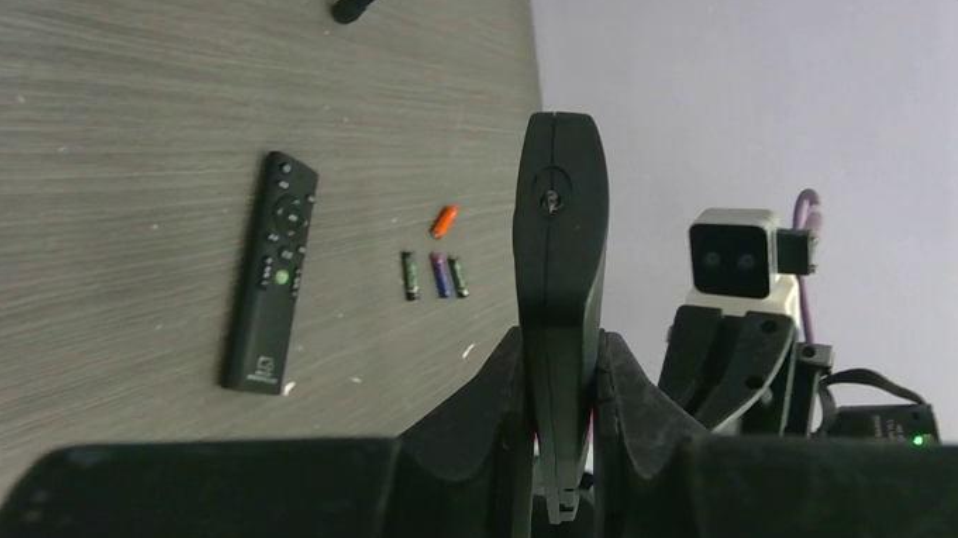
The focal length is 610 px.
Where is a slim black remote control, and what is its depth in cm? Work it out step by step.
Pixel: (269, 279)
Opposite edges: (249, 392), (292, 158)
Span in pixels = √((292 − 249)² + (392 − 158)²) = 238 px
True span ≈ 14.9 cm
Depth = focal length × true span / span in pixels = 610 × 14.9 / 238 = 38.2 cm
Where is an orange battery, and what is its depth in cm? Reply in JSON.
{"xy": [444, 220], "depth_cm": 57.7}
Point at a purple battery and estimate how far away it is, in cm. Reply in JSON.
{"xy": [444, 282], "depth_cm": 57.6}
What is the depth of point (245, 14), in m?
0.384
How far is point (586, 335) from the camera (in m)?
0.097
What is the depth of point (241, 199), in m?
0.373
